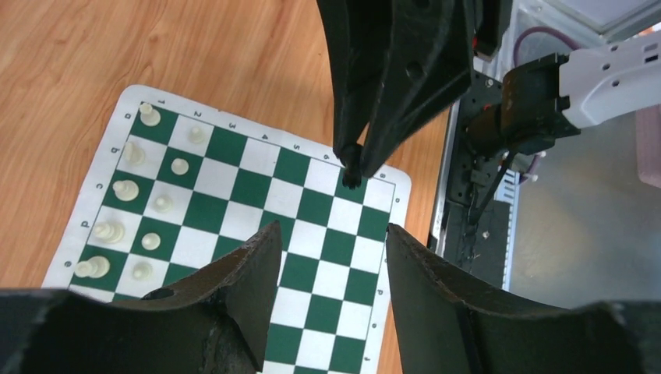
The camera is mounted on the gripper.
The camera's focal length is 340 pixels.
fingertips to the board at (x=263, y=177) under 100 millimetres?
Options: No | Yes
No
